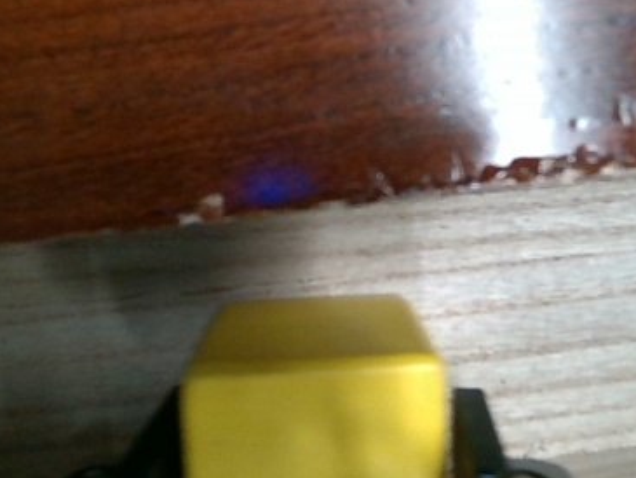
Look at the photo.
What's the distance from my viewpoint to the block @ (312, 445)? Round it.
13 centimeters
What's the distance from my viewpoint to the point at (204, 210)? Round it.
9 centimeters
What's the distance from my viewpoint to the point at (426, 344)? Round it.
14 centimeters
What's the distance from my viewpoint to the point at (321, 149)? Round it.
9 centimeters
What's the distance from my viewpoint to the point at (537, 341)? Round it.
18 centimeters
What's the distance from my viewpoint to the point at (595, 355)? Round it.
18 centimeters
